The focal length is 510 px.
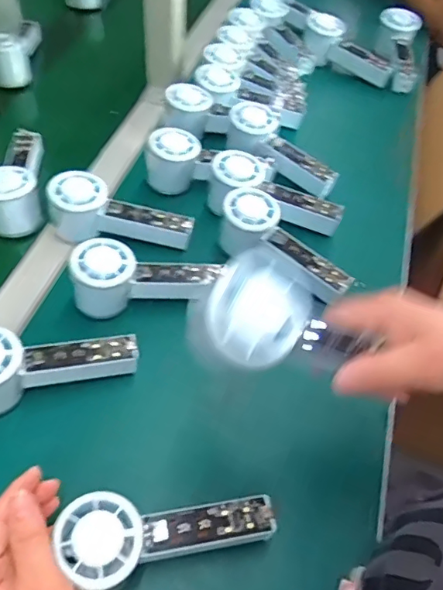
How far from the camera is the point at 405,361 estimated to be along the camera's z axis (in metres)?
0.32

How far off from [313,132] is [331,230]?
36.5 cm

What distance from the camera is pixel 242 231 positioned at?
0.54 m

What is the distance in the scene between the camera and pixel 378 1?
102.0 centimetres

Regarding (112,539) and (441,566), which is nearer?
(441,566)

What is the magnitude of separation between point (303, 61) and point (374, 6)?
1.053 feet

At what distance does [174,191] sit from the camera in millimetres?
621

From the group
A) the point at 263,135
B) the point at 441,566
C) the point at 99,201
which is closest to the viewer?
the point at 441,566

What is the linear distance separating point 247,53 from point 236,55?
0.03 m

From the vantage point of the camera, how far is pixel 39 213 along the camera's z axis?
565 mm

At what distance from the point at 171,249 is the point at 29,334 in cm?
17.6

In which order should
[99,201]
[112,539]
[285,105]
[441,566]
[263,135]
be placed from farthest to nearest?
[285,105], [263,135], [99,201], [112,539], [441,566]

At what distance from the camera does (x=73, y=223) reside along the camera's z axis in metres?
0.56

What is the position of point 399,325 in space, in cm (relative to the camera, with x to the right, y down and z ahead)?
(11.1, 1.9, 32.8)

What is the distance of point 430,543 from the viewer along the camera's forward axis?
0.29 m

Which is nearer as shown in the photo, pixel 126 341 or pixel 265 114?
pixel 126 341

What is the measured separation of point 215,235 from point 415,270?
0.29m

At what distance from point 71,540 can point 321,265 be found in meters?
0.34

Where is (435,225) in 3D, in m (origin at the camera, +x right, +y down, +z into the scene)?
(0.276, -0.091, 0.674)

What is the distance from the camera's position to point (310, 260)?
53.0 centimetres

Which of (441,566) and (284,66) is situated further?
(284,66)

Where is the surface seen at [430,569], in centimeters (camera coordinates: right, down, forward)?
(10.8, 14.1, 27.5)

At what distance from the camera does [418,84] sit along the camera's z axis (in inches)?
32.34
